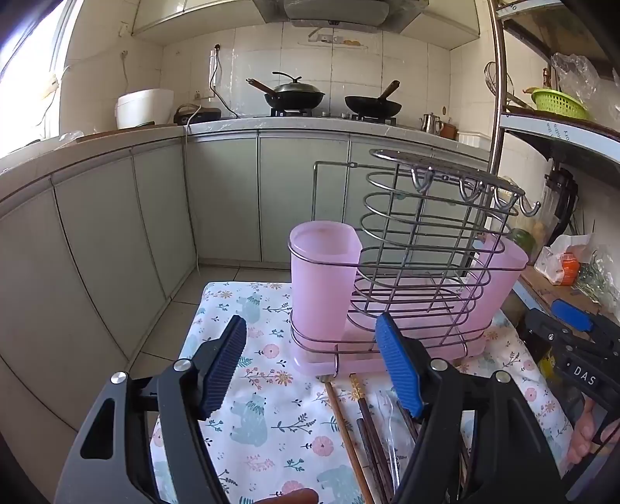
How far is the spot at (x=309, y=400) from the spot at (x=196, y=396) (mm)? 204 millimeters
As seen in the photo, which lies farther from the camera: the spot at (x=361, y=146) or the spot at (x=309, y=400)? the spot at (x=361, y=146)
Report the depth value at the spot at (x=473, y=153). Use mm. 882 millimeters
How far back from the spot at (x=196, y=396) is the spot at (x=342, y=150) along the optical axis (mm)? 878 millimeters
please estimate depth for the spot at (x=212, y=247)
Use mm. 1191 millimeters
